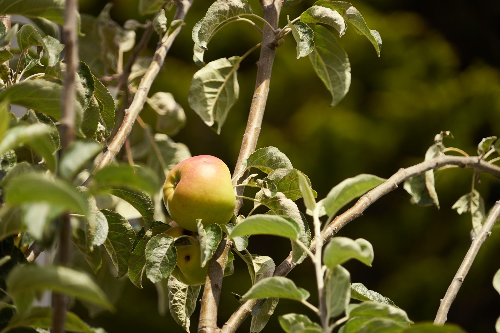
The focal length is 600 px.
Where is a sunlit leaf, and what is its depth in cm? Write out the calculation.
Pixel: (331, 63)
Opposite edges: (319, 25), (341, 99)
Apparent size = sqrt((341 - 319)**2 + (99 - 25)**2) = 77 px
Actual size ~ 8.7 cm
Depth = focal length * actual size / apparent size = 600 * 8.7 / 77 = 67.8 cm
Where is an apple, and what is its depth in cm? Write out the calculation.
Pixel: (199, 192)
Opposite edges: (181, 226), (218, 159)
Apparent size = sqrt((218 - 181)**2 + (226 - 159)**2) = 77 px
Actual size ~ 7.2 cm
Depth = focal length * actual size / apparent size = 600 * 7.2 / 77 = 56.1 cm
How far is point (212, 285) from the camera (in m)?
0.532
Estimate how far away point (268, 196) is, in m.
0.560
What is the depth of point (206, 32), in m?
0.623
